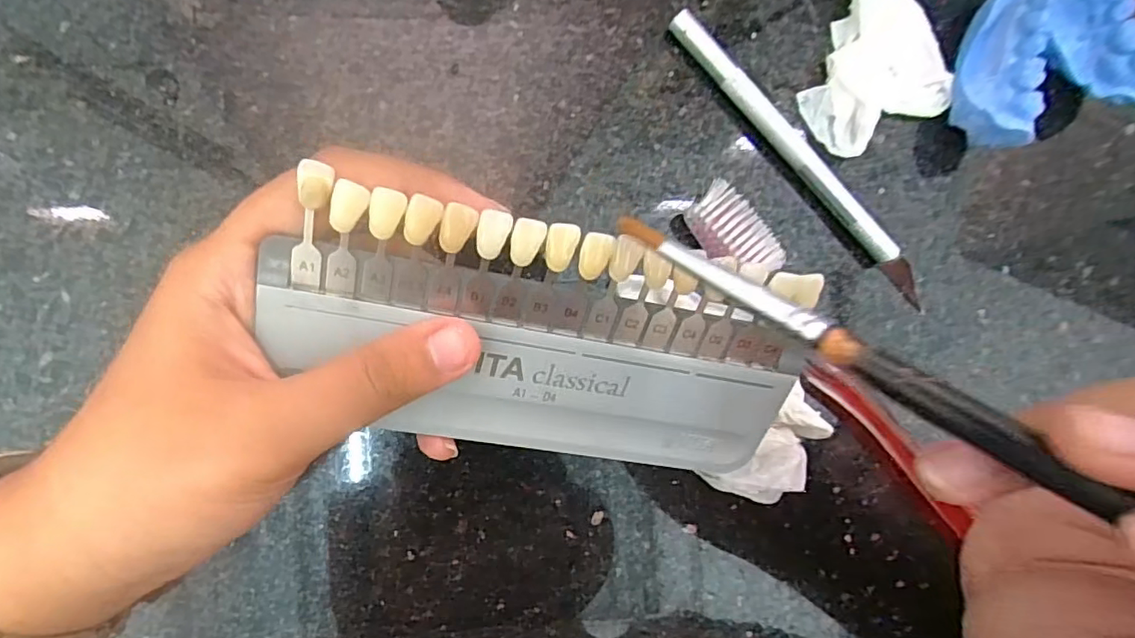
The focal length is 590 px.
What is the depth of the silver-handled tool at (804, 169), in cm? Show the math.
Edges: (674, 15), (918, 293)
Actual size across the view ≈ 13.2 cm
Size in pixels = √((918 - 674)² + (293 - 15)²) = 370 px
Depth = focal length × actual size / size in pixels = 590 × 13.2 / 370 = 21.0 cm
